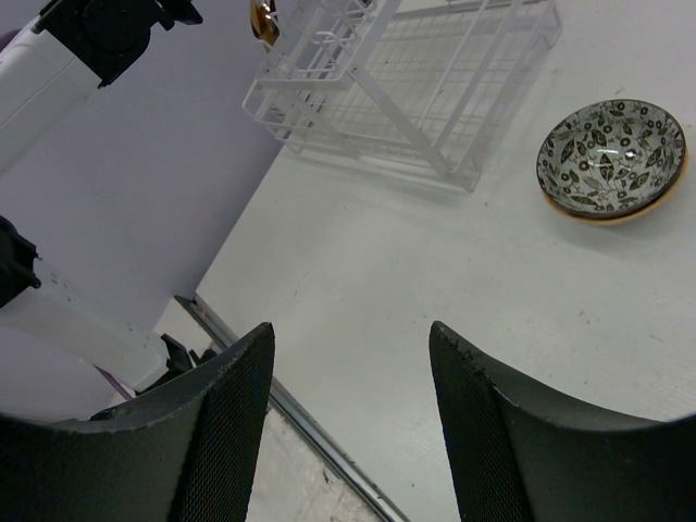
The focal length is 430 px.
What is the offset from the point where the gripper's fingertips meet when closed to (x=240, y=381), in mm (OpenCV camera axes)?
(-26, 9, -49)

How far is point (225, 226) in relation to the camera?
0.877 meters

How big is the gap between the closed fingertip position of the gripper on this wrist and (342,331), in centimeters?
43.6

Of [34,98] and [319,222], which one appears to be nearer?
[34,98]

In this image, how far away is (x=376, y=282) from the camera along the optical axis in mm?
575

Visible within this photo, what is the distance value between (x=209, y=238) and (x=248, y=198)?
0.115m

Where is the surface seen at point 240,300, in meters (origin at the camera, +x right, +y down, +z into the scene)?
(-0.200, 0.057, 0.739)

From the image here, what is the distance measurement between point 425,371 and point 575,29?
46.8cm

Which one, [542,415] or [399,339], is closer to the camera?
[542,415]

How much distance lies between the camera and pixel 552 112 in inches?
20.13

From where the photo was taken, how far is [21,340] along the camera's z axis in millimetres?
709

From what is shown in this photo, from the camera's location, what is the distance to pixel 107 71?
1.093 feet

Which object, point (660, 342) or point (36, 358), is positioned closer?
point (660, 342)

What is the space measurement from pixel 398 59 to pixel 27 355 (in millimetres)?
812

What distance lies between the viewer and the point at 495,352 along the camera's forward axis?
0.445m

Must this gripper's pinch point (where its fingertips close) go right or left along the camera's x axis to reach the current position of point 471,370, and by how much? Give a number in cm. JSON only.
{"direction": "right", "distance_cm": 2.8}

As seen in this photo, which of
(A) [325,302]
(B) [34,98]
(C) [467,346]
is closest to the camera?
(C) [467,346]

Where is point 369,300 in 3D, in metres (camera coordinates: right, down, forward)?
(0.017, 0.044, 0.571)

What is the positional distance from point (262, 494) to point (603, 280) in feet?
1.552

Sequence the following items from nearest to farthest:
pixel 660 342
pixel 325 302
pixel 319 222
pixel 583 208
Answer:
1. pixel 660 342
2. pixel 583 208
3. pixel 325 302
4. pixel 319 222

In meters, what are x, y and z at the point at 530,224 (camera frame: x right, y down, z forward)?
(0.193, -0.048, 0.474)

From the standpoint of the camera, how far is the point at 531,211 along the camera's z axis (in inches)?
18.87

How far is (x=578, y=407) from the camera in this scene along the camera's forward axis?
7.6 centimetres

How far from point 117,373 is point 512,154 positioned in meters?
0.542

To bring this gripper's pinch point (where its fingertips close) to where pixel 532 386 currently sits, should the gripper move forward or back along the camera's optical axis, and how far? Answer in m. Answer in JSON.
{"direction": "back", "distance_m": 0.060}

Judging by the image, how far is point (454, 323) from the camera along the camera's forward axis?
485 millimetres

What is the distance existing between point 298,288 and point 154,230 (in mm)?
326
